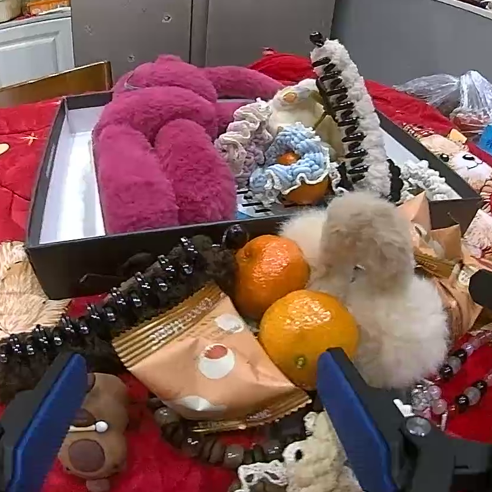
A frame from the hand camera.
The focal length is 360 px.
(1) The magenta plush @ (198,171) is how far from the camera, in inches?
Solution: around 7.5 in
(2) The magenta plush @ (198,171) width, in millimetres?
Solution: around 32 mm
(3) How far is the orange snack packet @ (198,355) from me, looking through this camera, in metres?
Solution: around 0.120 m
